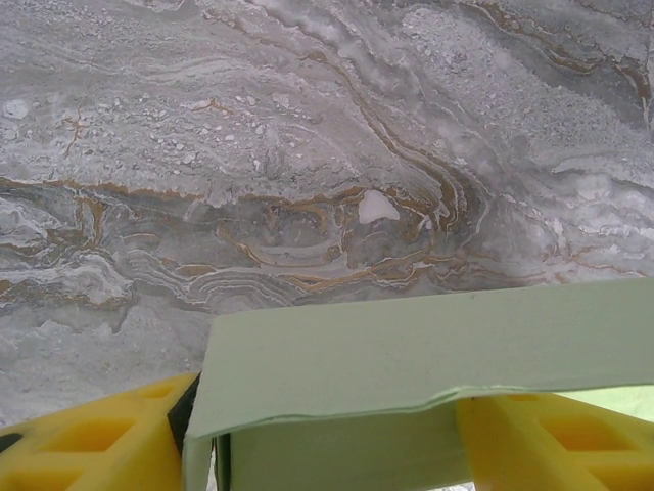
(1) Need depth of the surface at column 548, row 55 from the camera. Use millimetres. Digits only.
Solution: 248
(2) Is the surface at column 309, row 197 or the surface at column 128, row 364 the nearer one?
Solution: surface at column 128, row 364
(3) Q: distance between the surface at column 424, row 289 and the surface at column 128, row 364 in millimetres? Digits only.
Solution: 142
(4) depth from camera for the surface at column 424, row 289
Use millimetres. Digits only.
Solution: 203
(5) Judge whether the surface at column 59, row 71 lies more than 90 millimetres away from the camera.
Solution: yep
(6) How far away does the surface at column 239, row 259 sit from the point where this was shot in millimetres? Digits only.
Solution: 191
